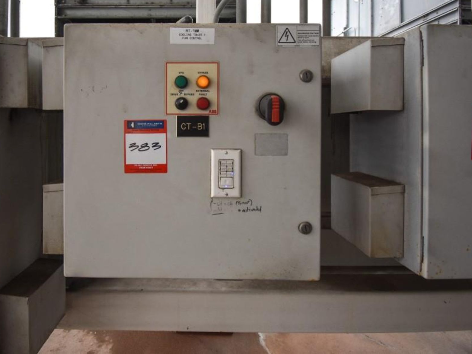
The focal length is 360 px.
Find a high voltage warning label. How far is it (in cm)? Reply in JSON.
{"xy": [298, 35], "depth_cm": 84.6}
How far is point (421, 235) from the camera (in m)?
0.878
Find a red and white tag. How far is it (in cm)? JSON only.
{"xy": [145, 146], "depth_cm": 85.4}
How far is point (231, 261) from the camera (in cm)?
86.7
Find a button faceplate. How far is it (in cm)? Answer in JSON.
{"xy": [193, 87], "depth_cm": 84.7}
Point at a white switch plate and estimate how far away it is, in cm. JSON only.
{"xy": [226, 172], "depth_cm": 84.7}
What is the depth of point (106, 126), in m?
0.854
